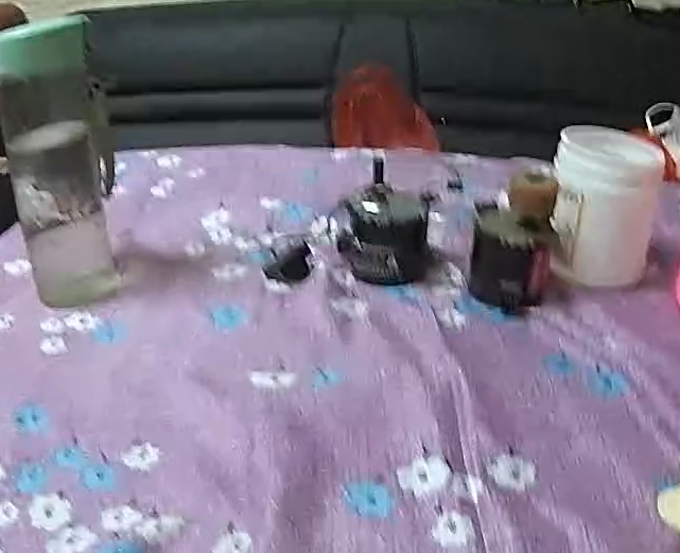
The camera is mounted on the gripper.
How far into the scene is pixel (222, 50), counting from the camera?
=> 149.1 centimetres or so.
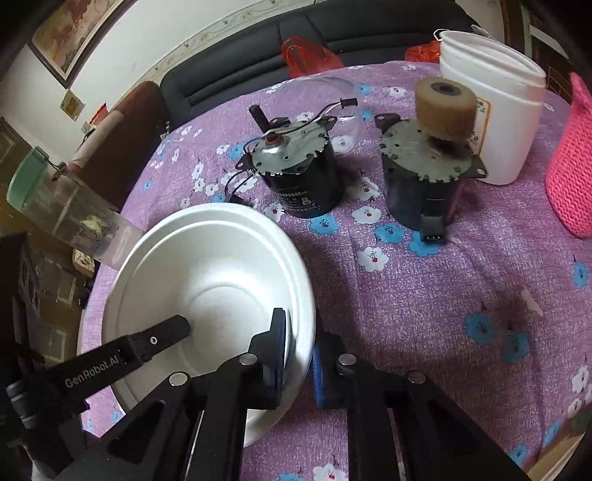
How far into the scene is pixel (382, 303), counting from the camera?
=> 13.1 centimetres or so.
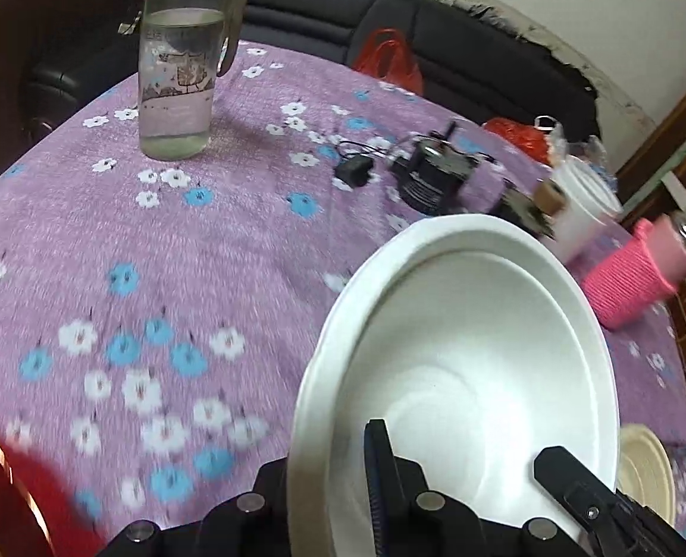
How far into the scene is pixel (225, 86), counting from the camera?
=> 37.7 centimetres or so.
